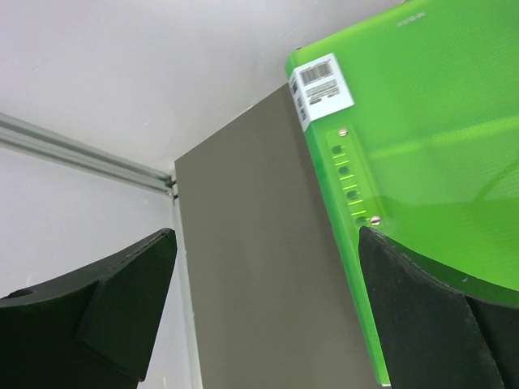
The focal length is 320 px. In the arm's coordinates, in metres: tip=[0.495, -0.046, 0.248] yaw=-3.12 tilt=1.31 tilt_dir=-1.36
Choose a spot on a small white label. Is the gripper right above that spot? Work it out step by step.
Small white label: pixel (318, 84)
Going straight down, the gripper lands at: (392, 281)
Error right in the picture: about -0.010 m
Error up in the picture: about 0.163 m
Picture right, in the arm's axes = (cos(yaw), sin(yaw)) = (cos(-3.12), sin(-3.12)) = (-1.000, -0.022)
Picture up, in the arm's axes = (-sin(yaw), cos(yaw)) = (0.022, -1.000)
Move = error right * picture right + error up * picture up = -0.010 * (-1.000, -0.022) + 0.163 * (0.022, -1.000) = (0.014, -0.163) m
New position = tip + move = (0.495, -0.046) + (0.014, -0.163) = (0.509, -0.209) m
Distance to move = sqrt(0.014^2 + (-0.163)^2) = 0.164 m
Lined up (within 0.02 m)? 0.164 >= 0.02, so no
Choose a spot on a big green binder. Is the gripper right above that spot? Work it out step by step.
Big green binder: pixel (411, 127)
Going straight down, the gripper lands at: (392, 281)
Error right in the picture: about 0.055 m
Error up in the picture: about 0.106 m
Picture right, in the arm's axes = (cos(yaw), sin(yaw)) = (cos(-3.12), sin(-3.12)) = (-1.000, -0.022)
Picture up, in the arm's axes = (-sin(yaw), cos(yaw)) = (0.022, -1.000)
Move = error right * picture right + error up * picture up = 0.055 * (-1.000, -0.022) + 0.106 * (0.022, -1.000) = (-0.053, -0.107) m
New position = tip + move = (0.495, -0.046) + (-0.053, -0.107) = (0.442, -0.153) m
Distance to move = sqrt((-0.053)^2 + (-0.107)^2) = 0.119 m
Lined up (within 0.02 m)? 0.119 >= 0.02, so no
